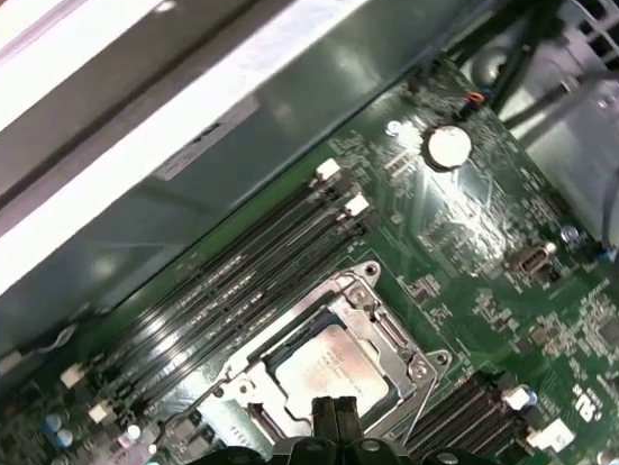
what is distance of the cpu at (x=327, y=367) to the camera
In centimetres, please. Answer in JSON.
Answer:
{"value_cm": 20.8}
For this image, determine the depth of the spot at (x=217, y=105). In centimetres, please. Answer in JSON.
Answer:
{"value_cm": 6.6}
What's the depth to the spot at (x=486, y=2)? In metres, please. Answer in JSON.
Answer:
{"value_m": 0.213}
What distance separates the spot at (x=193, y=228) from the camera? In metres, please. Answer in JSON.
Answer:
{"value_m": 0.190}
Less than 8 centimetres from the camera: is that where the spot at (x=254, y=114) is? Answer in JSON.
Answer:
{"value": false}
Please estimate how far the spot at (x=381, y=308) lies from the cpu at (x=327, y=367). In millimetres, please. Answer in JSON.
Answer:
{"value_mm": 38}
